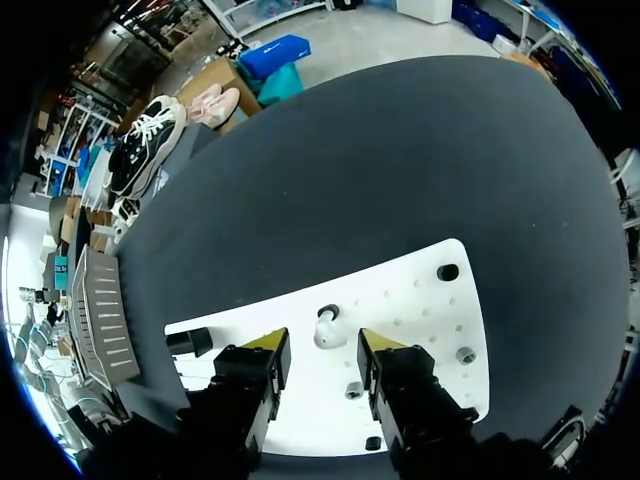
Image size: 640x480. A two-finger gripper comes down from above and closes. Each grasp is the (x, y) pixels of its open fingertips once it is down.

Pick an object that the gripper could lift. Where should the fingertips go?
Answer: [[307, 331], [362, 312]]

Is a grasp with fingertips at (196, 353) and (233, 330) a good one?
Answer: Yes

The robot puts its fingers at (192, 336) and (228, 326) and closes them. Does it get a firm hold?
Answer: Yes

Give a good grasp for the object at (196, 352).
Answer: [[197, 318], [223, 356]]

